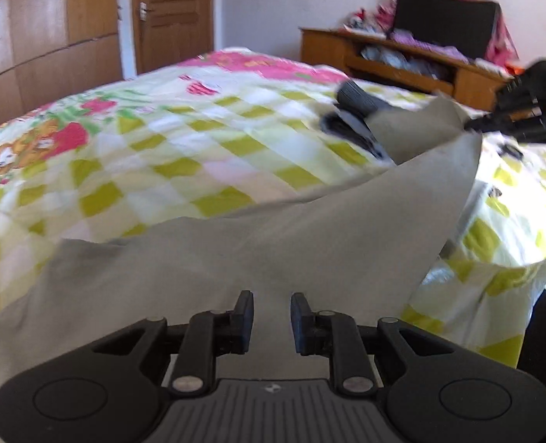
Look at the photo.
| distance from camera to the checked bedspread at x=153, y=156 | 39cm. |
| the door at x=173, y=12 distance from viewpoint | 221cm. |
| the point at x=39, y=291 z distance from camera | 20cm. |
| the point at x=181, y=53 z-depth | 256cm. |
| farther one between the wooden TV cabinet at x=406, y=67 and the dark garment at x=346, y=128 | The wooden TV cabinet. |
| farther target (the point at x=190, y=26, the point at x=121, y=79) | The point at x=190, y=26. |
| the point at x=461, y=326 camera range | 19cm. |
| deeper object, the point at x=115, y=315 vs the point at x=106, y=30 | The point at x=106, y=30. |
